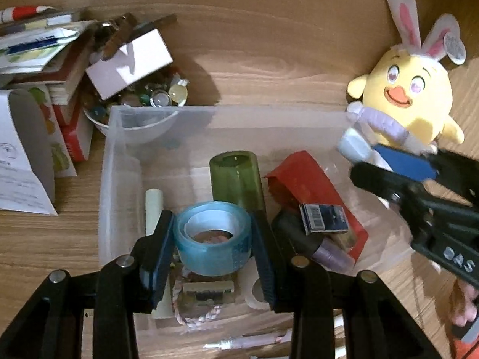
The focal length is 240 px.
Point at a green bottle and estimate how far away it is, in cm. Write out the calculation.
Position in the image: (234, 170)
Opposite edges: (211, 185), (260, 179)
Apparent size = √((260 − 211)² + (185 − 179)²) = 49 px
Physical size ≈ 3.9 cm
Depth = focal length × physical size / apparent size = 240 × 3.9 / 49 = 19.1 cm
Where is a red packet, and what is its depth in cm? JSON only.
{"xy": [298, 182], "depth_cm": 21.2}
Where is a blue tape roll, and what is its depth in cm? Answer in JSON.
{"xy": [206, 260], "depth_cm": 10.1}
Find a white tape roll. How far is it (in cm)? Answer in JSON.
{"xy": [249, 282], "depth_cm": 14.2}
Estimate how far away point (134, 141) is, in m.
0.196
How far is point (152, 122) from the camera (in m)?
0.185
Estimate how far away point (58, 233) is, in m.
0.169
